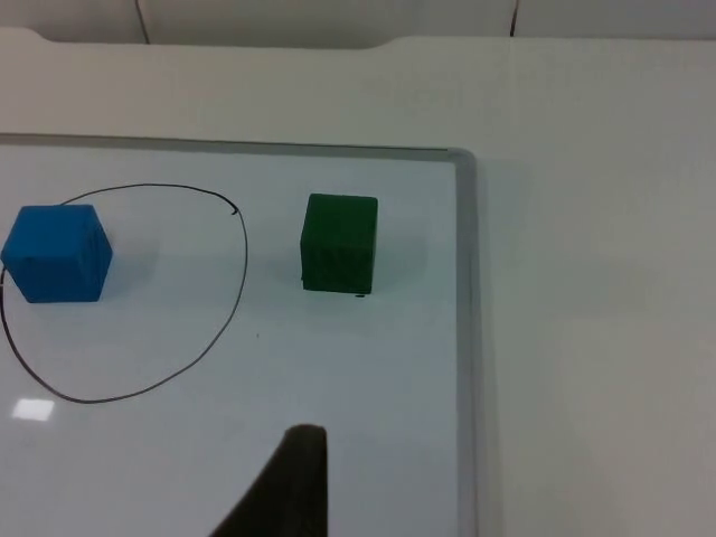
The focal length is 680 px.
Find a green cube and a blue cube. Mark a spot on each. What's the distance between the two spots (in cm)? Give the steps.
Green cube: at (341, 223), depth ~ 46.1 cm
Blue cube: at (56, 256), depth ~ 44.4 cm
Gap across the image ~ 18.5 cm
Depth gap = 46.1 - 44.4 = 1.7 cm
Total distance = sqrt(gap across the image**2 + depth gap**2) = sqrt(18.5**2 + 1.7**2) = 18.6 cm
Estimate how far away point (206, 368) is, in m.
0.446
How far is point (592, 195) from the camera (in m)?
0.551
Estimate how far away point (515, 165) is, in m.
0.578
